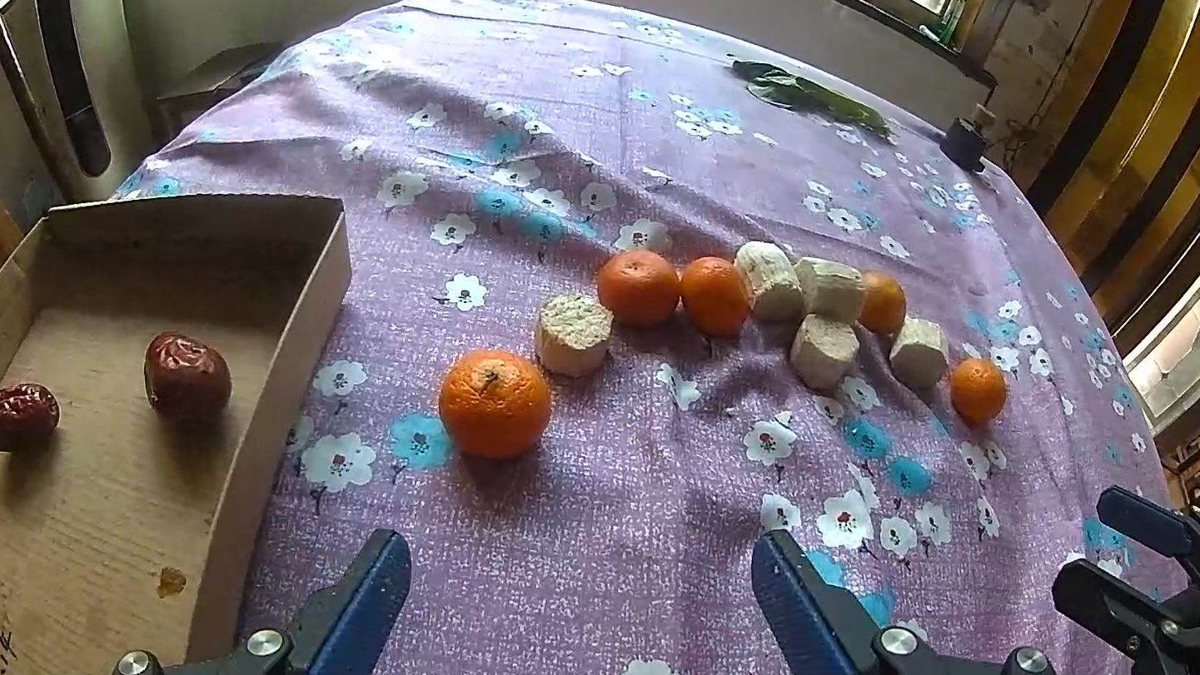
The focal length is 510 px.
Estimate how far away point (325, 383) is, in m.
0.177
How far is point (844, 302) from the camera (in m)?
0.213
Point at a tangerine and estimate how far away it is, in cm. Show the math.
Location: (493, 393)
Edges: (438, 395), (549, 413)
Apparent size = sqrt((549 - 438)^2 + (413 - 395)^2) = 112 px
True size ≈ 3.6 cm
Distance from the camera = focal length * true size / apparent size = 510 * 3.6 / 112 = 16.4 cm
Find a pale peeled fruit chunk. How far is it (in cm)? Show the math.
Location: (572, 333)
Edges: (565, 376), (579, 294)
Apparent size = sqrt((579 - 565)^2 + (376 - 294)^2) = 83 px
True size ≈ 3.3 cm
Distance from the camera = focal length * true size / apparent size = 510 * 3.3 / 83 = 20.3 cm
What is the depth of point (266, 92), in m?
0.291
